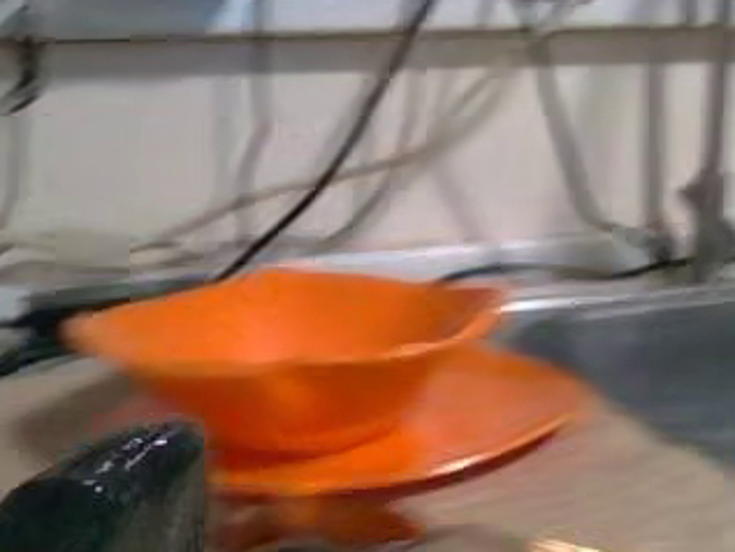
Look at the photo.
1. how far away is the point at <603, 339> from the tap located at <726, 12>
It comes to 10.3 in.
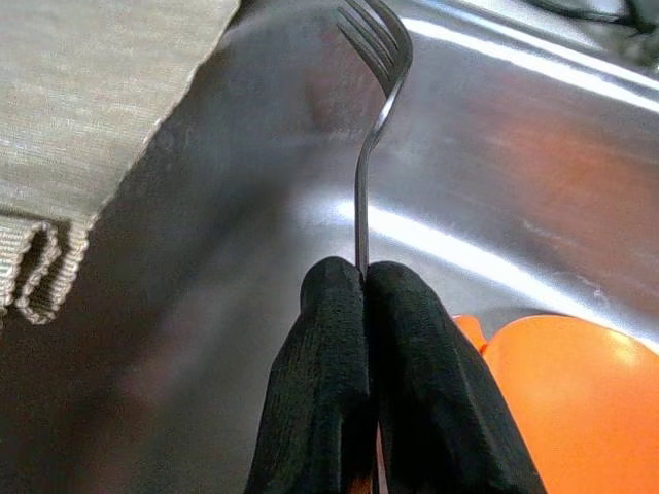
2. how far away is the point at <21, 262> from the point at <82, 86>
It comes to 2.8 in.
